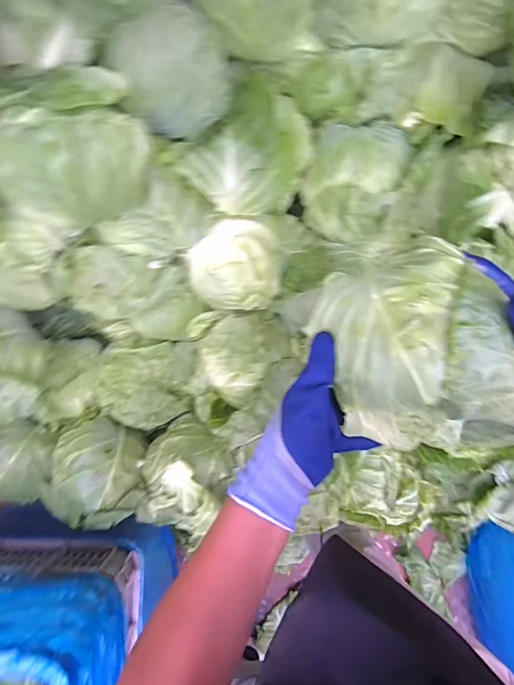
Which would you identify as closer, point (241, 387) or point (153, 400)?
point (241, 387)

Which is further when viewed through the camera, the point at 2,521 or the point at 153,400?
the point at 2,521

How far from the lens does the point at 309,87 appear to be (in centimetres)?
56.9

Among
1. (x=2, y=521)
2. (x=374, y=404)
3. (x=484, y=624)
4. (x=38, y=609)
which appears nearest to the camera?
(x=374, y=404)

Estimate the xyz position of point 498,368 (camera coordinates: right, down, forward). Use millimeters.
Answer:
(182, 20, 300)

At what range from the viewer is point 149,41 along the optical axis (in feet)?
1.393

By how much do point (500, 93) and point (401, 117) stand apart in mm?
129

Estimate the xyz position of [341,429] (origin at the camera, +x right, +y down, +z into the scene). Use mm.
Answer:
(82, 85, 389)

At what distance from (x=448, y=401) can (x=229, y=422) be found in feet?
1.148

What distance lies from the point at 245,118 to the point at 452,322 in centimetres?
41.9

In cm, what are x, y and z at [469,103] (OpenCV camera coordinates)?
(30.5, -34.3, 57.0)

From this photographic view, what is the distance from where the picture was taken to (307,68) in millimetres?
547

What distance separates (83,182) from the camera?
0.425 m

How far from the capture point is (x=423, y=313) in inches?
12.22

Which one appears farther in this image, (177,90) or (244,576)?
(177,90)

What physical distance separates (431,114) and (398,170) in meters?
0.109

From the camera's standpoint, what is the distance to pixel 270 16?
468 mm

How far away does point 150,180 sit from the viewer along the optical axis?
1.650 feet

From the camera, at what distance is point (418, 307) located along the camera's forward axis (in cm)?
31.2

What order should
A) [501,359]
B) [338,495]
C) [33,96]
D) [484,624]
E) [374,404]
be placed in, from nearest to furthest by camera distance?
[501,359] → [374,404] → [33,96] → [338,495] → [484,624]

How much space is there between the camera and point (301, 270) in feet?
2.014

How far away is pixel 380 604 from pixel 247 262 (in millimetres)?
510

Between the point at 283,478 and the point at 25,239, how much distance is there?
44.8 centimetres
